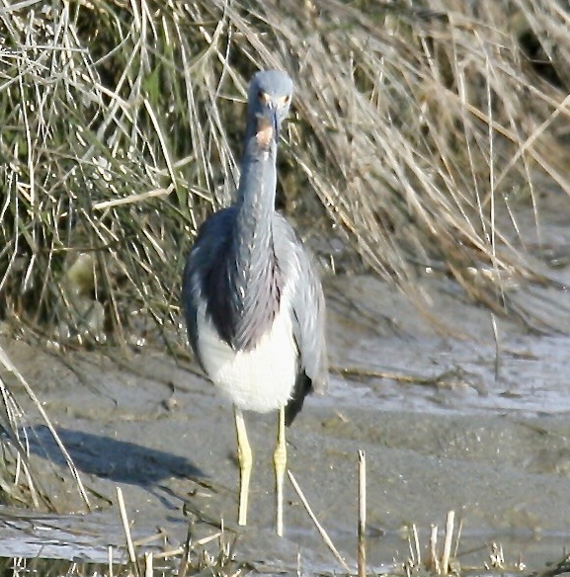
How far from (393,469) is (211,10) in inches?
72.7

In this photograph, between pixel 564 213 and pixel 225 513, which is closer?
pixel 225 513

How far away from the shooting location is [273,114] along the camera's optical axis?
9248 mm

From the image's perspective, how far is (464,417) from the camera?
37.7 ft

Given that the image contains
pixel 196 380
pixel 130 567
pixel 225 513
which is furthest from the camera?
pixel 196 380

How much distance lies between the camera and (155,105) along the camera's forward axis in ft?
39.1

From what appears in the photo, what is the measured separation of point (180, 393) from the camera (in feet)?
38.3

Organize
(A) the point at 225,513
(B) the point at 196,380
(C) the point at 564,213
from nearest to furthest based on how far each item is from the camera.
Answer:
(A) the point at 225,513 < (B) the point at 196,380 < (C) the point at 564,213

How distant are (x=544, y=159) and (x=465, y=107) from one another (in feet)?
4.25

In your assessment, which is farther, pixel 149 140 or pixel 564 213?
pixel 564 213

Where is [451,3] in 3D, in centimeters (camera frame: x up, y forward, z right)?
(102, 1151, 60)

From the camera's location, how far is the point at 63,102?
10986 mm

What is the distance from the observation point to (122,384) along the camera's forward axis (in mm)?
11718

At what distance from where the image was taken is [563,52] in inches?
455

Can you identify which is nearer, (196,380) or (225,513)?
(225,513)

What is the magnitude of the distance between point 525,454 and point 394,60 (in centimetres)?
144

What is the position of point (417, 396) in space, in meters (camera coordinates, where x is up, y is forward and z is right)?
(-0.41, 12.16, 0.50)

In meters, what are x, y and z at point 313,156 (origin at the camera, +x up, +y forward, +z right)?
(0.50, 12.22, 0.11)

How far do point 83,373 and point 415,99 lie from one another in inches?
75.9

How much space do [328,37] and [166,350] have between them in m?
1.61

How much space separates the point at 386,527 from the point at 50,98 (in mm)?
2054

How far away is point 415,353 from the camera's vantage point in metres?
13.1

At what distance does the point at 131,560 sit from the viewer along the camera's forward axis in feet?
23.2
